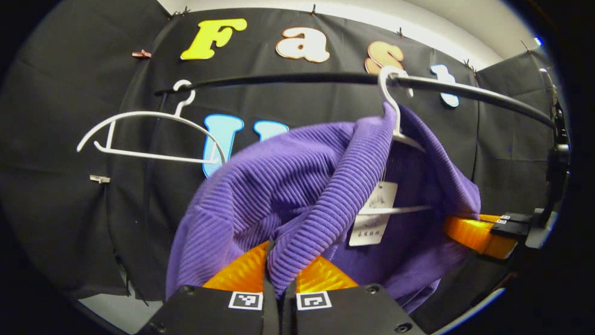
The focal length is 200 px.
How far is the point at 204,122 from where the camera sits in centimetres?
66.2

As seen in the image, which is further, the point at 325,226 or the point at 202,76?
the point at 202,76

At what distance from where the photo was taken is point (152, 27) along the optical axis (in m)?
0.591

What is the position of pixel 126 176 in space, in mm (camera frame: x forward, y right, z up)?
(632, -774, -73)

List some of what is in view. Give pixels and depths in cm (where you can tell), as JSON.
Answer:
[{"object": "purple ribbed sweater", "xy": [280, 196], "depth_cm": 15.0}, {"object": "white hanger", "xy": [394, 111]}]

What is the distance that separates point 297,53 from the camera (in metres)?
0.710

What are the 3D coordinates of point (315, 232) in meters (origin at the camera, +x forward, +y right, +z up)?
(0.109, 0.011, -0.043)

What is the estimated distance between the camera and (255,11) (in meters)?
0.723

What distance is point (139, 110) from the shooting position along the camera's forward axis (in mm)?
632

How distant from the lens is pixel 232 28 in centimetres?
70.1

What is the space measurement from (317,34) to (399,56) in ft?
1.380

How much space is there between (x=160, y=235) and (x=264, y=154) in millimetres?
788

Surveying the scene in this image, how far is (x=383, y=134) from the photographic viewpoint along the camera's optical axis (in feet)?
0.495

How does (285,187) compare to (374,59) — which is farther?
(374,59)

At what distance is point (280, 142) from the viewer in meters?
0.165

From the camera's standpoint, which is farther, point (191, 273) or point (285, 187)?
point (285, 187)

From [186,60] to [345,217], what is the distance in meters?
0.977

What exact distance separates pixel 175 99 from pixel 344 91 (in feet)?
2.351
